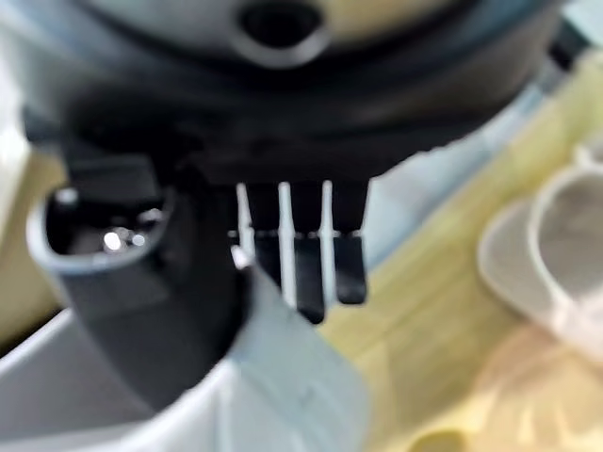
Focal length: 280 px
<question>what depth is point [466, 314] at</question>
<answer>The distance from the camera to point [466, 314] is 11.0 in.</answer>
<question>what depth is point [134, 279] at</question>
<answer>The distance from the camera to point [134, 279] is 2.0 in.</answer>
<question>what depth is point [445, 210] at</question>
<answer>The distance from the camera to point [445, 210] is 11.4 in.</answer>
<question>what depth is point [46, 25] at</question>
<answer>The distance from the camera to point [46, 25] is 1.5 in.</answer>
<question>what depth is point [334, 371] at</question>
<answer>The distance from the camera to point [334, 371] is 3.6 in.</answer>
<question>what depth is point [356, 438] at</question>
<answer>The distance from the camera to point [356, 438] is 3.6 in.</answer>
